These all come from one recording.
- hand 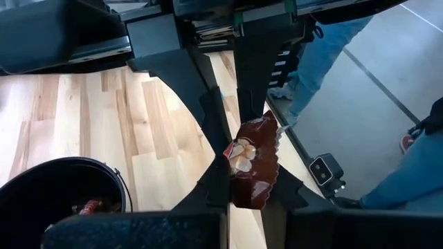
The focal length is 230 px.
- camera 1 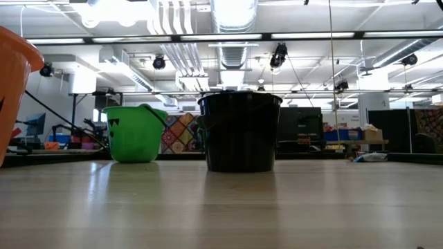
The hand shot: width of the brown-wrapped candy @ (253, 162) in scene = 0.02 m
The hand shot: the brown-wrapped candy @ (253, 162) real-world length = 0.04 m
